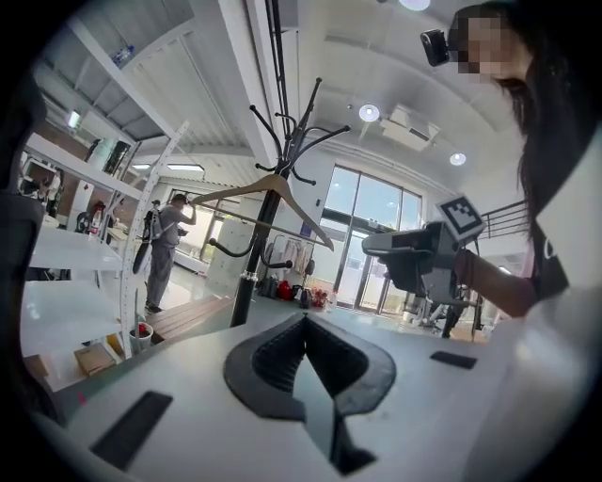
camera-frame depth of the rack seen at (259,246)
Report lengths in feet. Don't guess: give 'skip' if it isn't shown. Approx. 1.4 feet
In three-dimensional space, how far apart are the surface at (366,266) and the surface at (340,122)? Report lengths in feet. Approx. 15.7 feet
